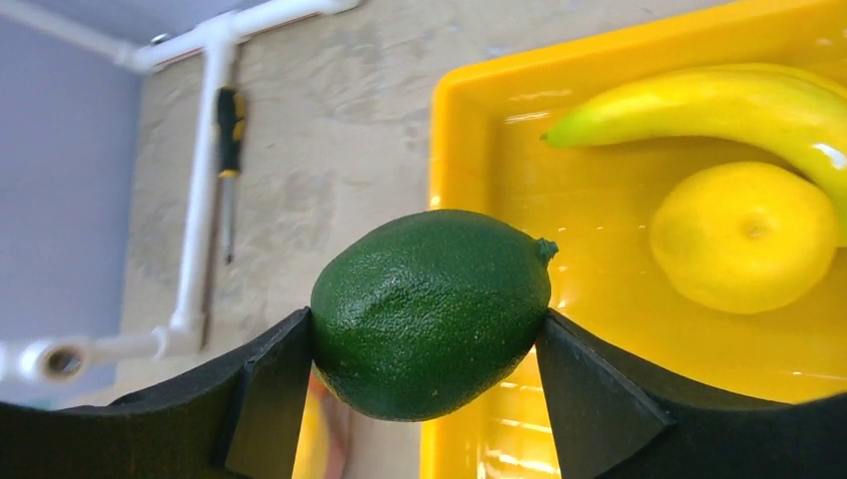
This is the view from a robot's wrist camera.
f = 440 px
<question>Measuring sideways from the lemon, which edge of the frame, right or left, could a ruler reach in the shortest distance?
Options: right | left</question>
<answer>right</answer>
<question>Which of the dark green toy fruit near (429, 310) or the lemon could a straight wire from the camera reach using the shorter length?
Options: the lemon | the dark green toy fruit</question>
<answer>the dark green toy fruit</answer>
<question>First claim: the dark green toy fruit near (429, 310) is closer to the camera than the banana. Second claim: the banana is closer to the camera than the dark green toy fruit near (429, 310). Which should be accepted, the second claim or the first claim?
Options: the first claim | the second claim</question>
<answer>the first claim</answer>
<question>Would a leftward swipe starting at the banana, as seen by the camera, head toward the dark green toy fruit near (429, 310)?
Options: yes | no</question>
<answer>yes</answer>
